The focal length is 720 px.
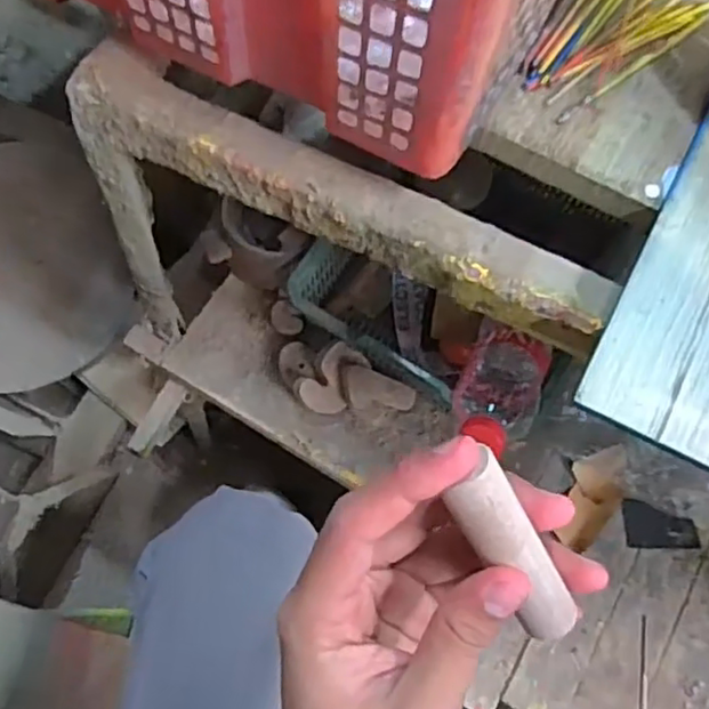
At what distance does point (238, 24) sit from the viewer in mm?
347

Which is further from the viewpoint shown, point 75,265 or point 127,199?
point 75,265

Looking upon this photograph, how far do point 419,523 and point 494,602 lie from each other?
37mm

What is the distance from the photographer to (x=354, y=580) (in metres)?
0.217

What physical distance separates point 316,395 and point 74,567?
1.465 ft

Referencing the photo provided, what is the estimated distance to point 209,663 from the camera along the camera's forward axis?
13.89 inches

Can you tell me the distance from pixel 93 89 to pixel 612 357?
30.8cm

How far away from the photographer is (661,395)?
322 mm

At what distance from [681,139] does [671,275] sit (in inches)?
3.34

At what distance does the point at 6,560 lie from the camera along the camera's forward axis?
2.259ft

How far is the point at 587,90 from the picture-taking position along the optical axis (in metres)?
0.396

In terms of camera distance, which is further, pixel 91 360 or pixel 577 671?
pixel 91 360

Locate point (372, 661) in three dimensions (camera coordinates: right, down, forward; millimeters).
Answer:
(6, 100, 230)

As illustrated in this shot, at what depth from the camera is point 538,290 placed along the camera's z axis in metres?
0.369

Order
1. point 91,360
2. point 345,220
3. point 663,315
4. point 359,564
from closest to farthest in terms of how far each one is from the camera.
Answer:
1. point 359,564
2. point 663,315
3. point 345,220
4. point 91,360

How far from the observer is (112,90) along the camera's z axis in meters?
0.402

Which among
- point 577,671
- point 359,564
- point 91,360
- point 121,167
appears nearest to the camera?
point 359,564

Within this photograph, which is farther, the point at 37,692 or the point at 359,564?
the point at 37,692

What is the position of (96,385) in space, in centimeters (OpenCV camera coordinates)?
(-32.5, 3.9, 88.3)

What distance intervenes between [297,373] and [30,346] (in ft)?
1.436

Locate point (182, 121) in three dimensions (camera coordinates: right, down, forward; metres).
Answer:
(-0.097, -0.129, 0.407)

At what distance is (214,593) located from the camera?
36.5 cm

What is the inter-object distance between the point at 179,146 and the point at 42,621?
443mm
